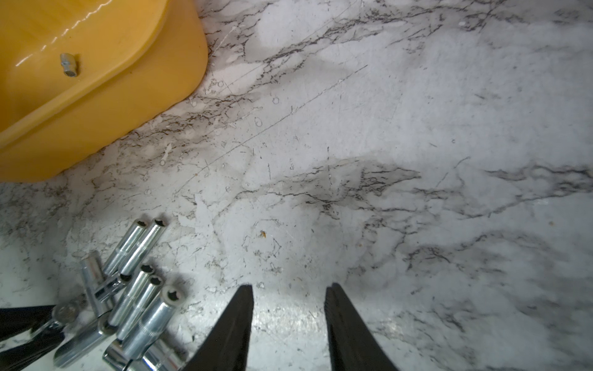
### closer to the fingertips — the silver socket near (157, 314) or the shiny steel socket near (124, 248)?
silver socket

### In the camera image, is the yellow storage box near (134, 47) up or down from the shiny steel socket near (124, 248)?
up

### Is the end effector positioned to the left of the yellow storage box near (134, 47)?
no

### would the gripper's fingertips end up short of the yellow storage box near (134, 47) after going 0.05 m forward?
yes

